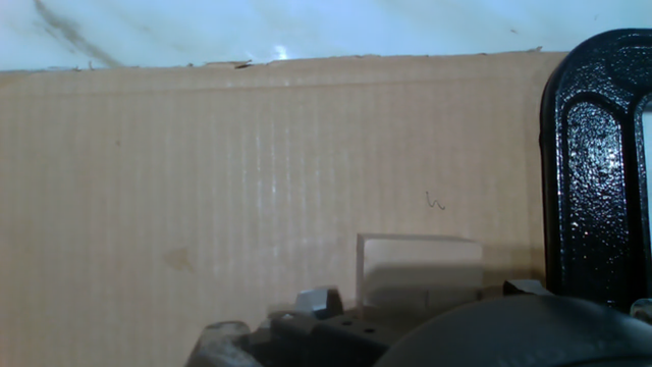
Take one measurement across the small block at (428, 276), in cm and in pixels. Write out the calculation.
Actual span ≈ 5.8 cm
Edge pixels: (357, 274), (483, 278)
Span in the image = √((483 − 357)² + (278 − 274)²) = 126 px
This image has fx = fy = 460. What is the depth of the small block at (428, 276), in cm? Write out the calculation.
Depth = focal length × actual span ÷ span in the image = 460 × 5.8 ÷ 126 = 21.2 cm
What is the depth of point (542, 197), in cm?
24.8
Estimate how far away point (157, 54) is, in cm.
25.6
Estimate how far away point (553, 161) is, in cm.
23.9
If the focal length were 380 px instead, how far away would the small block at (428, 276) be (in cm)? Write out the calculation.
Depth = focal length × actual span ÷ span in the image = 380 × 5.8 ÷ 126 = 17.5 cm
